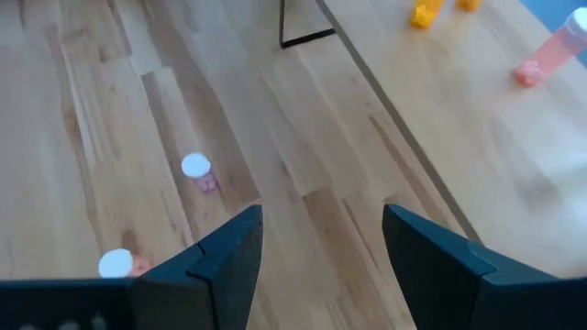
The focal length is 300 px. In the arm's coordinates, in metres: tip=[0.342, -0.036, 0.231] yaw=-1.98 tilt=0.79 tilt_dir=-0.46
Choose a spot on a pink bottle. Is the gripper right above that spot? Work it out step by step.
Pink bottle: at (198, 169)
Spot straight below the gripper: (298, 273)
Error right in the picture ≈ -0.105 m
Error up in the picture ≈ 0.094 m
Picture right, in the arm's axes = (cos(yaw), sin(yaw)) = (cos(-1.98), sin(-1.98)) = (-0.398, -0.917)
Picture up, in the arm's axes = (-sin(yaw), cos(yaw)) = (0.917, -0.398)
Move = error right × picture right + error up × picture up = -0.105 × (-0.398, -0.917) + 0.094 × (0.917, -0.398) = (0.128, 0.059) m
Target = tip + move = (0.342, -0.036) + (0.128, 0.059) = (0.470, 0.023) m
Length of the move = √(0.128² + 0.059²) = 0.141 m
Lined up (within 0.02 m)? 0.141 ≥ 0.02, so no
